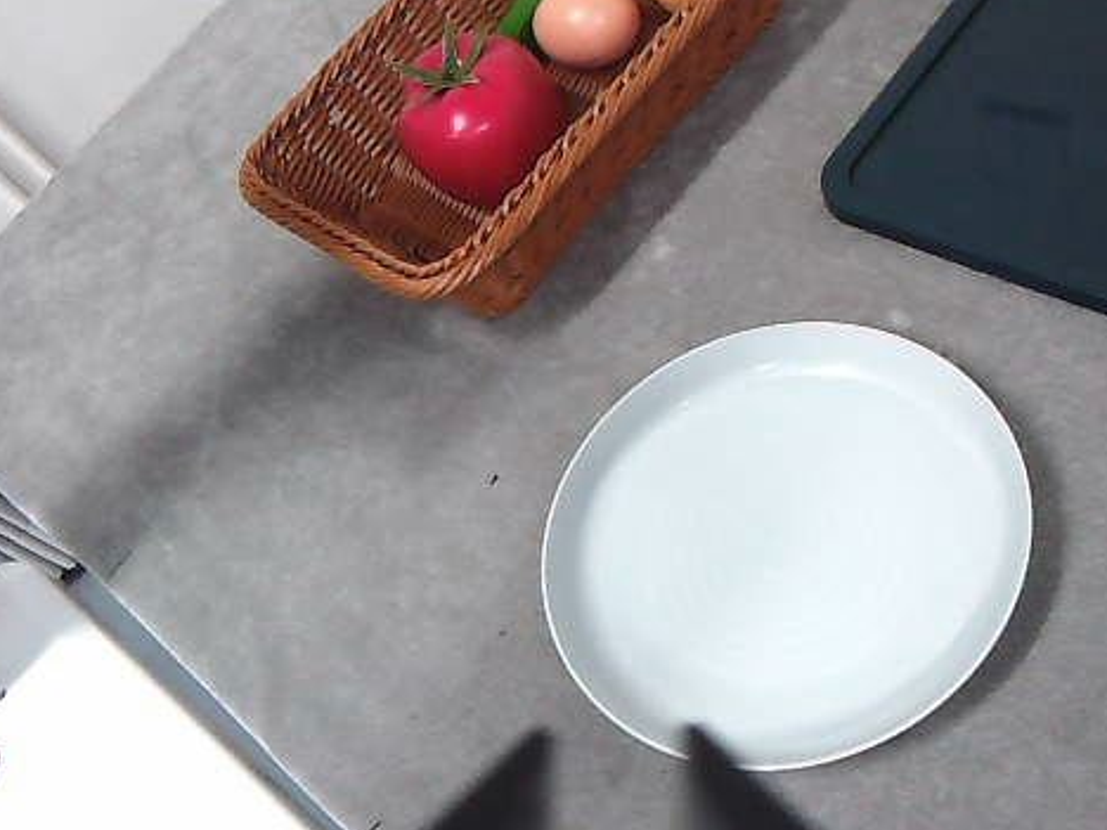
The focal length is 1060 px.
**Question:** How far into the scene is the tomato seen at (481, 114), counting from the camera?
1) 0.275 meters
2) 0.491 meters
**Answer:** 2)

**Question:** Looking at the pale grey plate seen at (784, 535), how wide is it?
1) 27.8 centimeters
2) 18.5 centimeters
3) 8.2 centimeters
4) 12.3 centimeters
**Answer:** 2)

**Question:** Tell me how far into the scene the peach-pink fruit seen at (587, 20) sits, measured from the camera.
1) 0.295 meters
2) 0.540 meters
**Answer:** 2)

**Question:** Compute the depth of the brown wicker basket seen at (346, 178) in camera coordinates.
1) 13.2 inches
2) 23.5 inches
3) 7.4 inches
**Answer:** 2)

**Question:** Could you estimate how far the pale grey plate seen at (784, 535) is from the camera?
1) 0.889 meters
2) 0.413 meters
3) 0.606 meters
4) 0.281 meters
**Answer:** 2)

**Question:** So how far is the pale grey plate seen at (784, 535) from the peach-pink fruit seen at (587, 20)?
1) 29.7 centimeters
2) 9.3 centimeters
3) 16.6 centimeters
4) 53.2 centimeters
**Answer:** 1)

